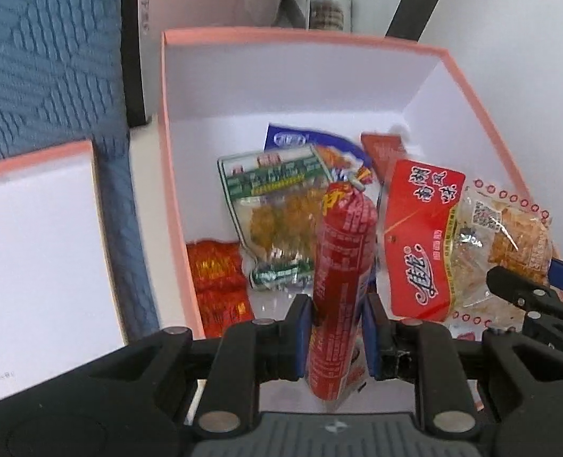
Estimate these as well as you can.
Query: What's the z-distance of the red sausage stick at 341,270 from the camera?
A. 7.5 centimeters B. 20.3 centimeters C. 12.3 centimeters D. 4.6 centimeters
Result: C
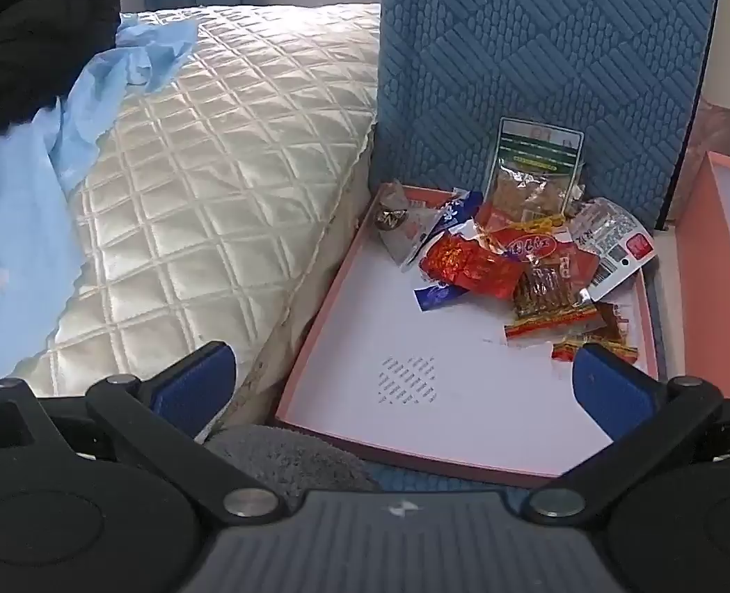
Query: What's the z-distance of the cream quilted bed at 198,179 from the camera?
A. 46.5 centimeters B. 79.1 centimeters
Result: A
